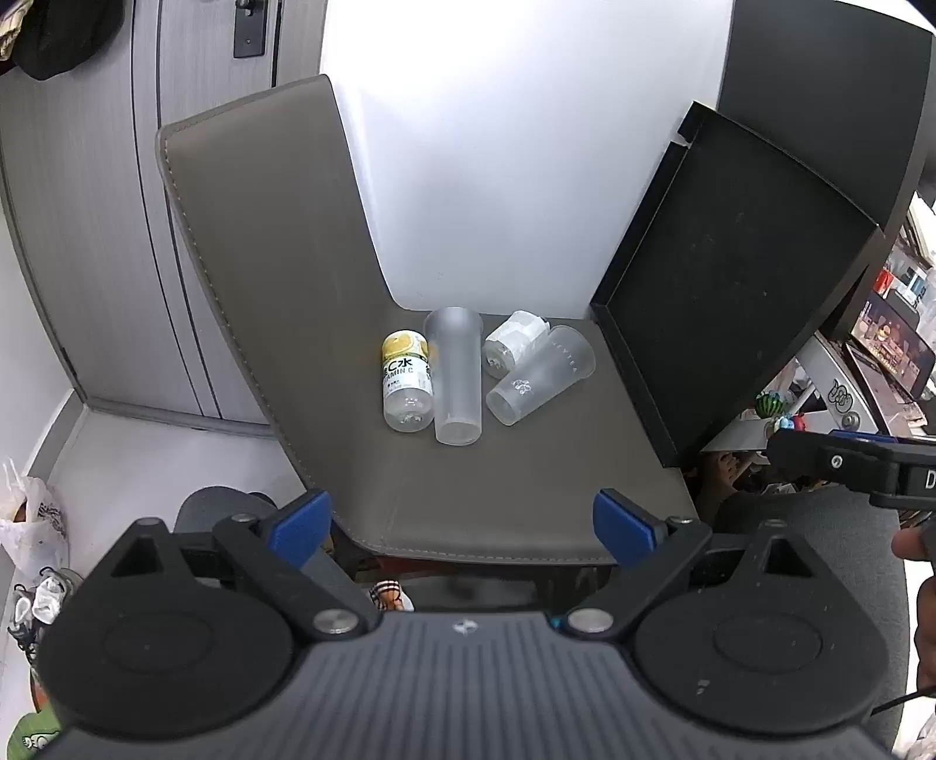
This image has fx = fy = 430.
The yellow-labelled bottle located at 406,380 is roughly 6 cm across.
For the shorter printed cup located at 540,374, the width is 7 cm.
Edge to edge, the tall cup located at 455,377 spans 6 cm.
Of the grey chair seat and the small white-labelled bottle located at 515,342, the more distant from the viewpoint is the small white-labelled bottle.
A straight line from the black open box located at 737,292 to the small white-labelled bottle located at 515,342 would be 30 cm long.
